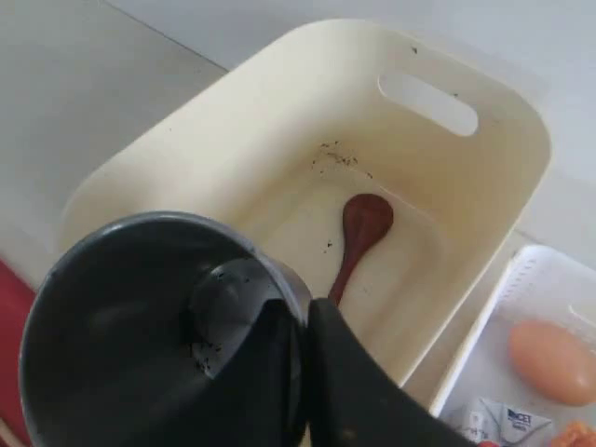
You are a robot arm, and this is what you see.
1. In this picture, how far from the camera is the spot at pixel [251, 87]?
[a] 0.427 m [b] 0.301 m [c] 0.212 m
b
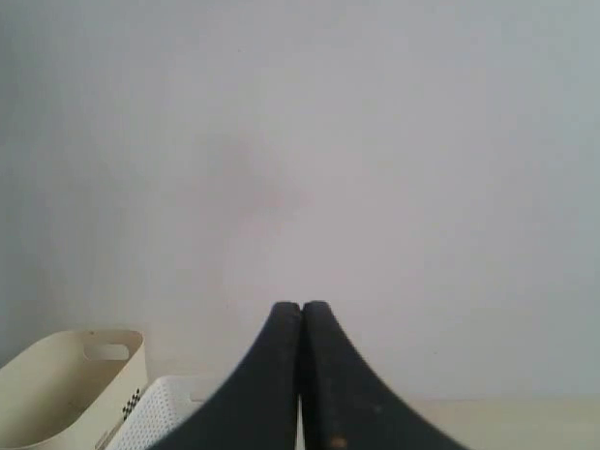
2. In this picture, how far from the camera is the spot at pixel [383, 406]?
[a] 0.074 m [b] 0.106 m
a
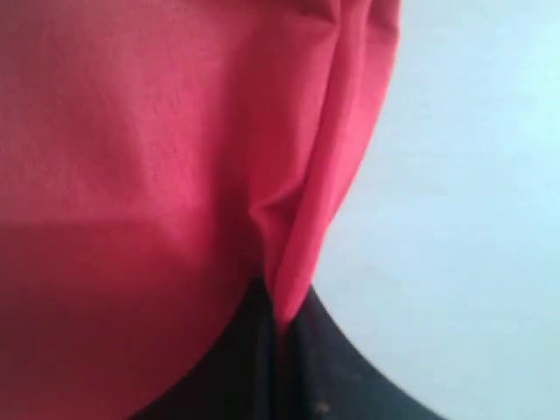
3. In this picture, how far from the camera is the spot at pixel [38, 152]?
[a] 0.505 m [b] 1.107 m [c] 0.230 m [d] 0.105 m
d
